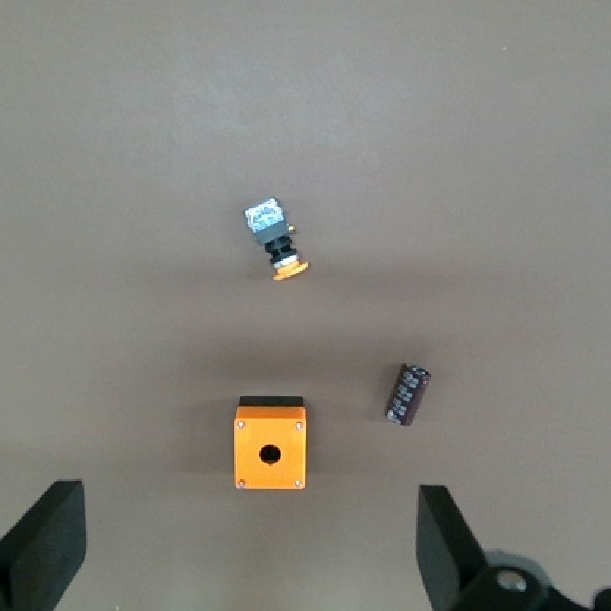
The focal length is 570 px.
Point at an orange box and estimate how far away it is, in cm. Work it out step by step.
Pixel: (268, 421)
Opposite edges: (271, 396), (271, 488)
Span in pixels = 488 - 396 = 92 px
True span ≈ 9.5 cm
Depth = focal length * true span / span in pixels = 570 * 9.5 / 92 = 58.9 cm
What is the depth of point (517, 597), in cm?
10.0
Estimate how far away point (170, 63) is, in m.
0.56
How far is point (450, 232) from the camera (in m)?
0.59
